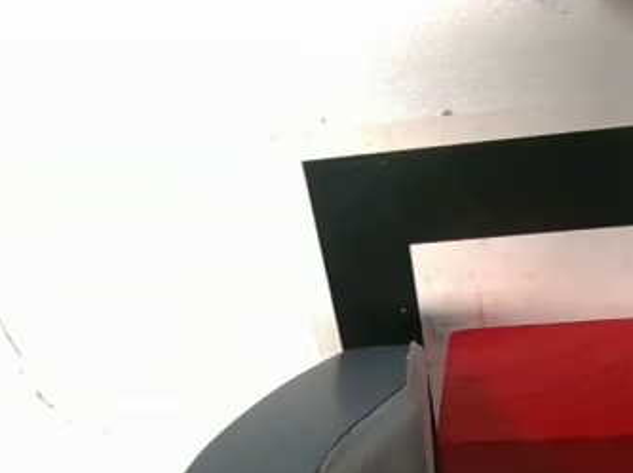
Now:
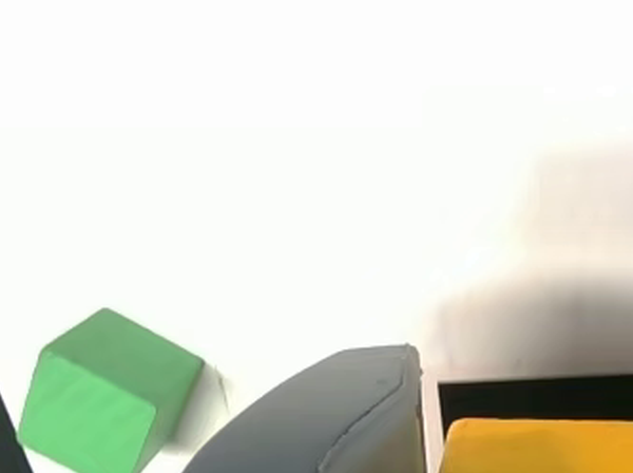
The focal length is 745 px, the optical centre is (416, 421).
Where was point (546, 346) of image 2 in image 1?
[499, 73]
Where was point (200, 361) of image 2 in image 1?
out of view
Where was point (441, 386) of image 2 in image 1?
[311, 169]
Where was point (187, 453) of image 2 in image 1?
out of view
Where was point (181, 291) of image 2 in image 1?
out of view
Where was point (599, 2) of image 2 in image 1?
out of view
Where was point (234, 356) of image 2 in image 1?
out of view
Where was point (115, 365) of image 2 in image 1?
out of view
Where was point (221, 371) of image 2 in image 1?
out of view
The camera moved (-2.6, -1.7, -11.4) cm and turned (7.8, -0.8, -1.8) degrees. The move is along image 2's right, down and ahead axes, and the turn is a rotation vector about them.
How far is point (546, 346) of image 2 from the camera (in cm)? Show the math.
Match in image 1: (499, 73)
Lens distortion: small
With the camera's turn undone = (499, 73) rotated by (-7.8, 0.8, 1.8) degrees = (514, 192)
Disparity in y = 192 − 346 = -154 px
Pixels from centre = 192 − 421 = -229 px
Depth = (focal length × move down − pixels from centre × move ahead) / disparity = (745 × (-1.7) − (-229) × (-11.4)) / (-154) = (-1266.5 − 2610.6) / (-154) = -3877.1 / (-154) = 25.2 cm
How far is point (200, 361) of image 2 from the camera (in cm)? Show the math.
Match in image 1: out of view, so can't triangulate
Estimated depth ≈ 26.6 cm
